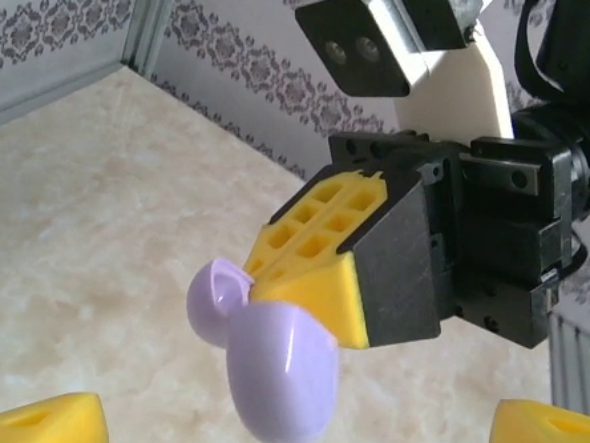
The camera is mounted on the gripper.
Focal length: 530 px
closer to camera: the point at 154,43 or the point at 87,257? the point at 87,257
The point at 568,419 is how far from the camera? 78 millimetres
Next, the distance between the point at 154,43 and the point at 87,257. 410 millimetres
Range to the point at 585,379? 685 millimetres
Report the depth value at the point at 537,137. 205 millimetres
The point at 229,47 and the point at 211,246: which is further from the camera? the point at 229,47
